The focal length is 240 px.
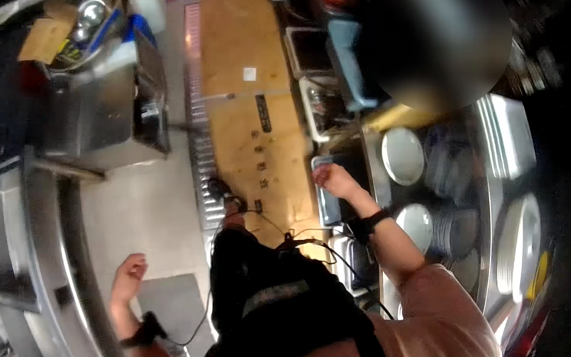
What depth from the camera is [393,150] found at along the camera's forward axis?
0.892 metres

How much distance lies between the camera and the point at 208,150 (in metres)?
1.392

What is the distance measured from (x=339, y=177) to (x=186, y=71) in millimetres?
1599

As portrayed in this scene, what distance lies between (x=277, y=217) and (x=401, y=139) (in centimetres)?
79.4

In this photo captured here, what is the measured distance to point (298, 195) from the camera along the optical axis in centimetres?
137.2

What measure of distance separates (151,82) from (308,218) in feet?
4.087

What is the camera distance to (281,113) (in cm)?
148.2

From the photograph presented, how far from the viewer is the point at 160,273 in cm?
119.6

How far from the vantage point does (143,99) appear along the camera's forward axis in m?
1.160

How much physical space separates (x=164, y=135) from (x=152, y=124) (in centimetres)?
10.1

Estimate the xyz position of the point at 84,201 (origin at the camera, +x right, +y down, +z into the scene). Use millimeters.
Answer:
(-1226, 133, 1076)

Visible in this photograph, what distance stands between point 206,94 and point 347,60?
3.284 feet

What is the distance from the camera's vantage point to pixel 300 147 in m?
1.469

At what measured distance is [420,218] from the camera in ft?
2.530

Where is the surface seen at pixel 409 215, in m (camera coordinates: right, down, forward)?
(0.446, 0.129, 0.763)

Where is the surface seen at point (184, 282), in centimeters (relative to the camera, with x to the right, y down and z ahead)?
(-60.7, 63.1, 125.3)

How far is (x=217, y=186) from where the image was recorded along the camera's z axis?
53.90 inches
